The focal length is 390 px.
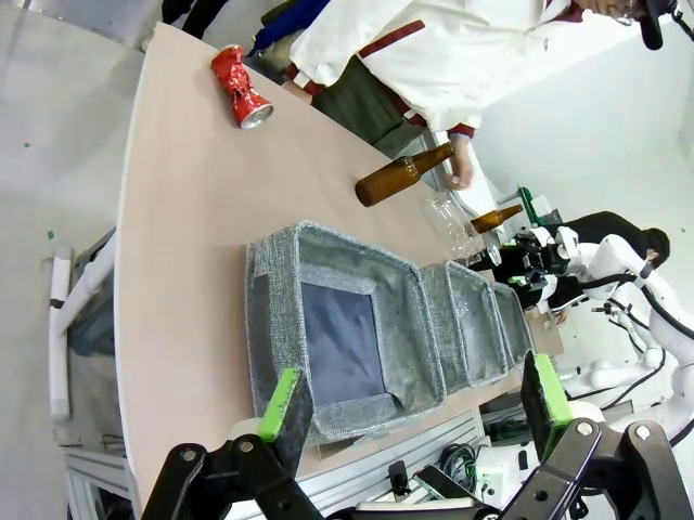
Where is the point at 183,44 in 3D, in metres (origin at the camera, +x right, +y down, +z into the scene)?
(-0.235, -0.318, 0.470)

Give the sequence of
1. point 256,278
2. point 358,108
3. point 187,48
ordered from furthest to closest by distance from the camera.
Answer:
point 358,108 > point 187,48 > point 256,278

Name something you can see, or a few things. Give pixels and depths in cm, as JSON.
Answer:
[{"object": "red can", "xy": [240, 83], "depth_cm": 48.8}]

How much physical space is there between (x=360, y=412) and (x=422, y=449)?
44.6cm

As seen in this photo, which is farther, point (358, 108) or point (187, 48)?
point (358, 108)

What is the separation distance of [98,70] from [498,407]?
8.915 ft

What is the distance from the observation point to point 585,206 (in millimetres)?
2419

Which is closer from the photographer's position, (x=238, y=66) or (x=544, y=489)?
(x=544, y=489)

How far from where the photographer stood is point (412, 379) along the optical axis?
57.2 cm

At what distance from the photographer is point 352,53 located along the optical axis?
0.722 m

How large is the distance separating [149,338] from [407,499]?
0.672 metres

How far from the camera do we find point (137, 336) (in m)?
0.305

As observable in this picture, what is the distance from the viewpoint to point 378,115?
86.2 centimetres

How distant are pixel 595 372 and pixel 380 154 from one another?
5.849 ft

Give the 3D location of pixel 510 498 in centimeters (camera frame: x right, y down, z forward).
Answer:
(45.5, 65.0, 89.6)

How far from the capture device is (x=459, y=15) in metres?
0.665

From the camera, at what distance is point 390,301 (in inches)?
24.05

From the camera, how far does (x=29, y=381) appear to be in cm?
81.4
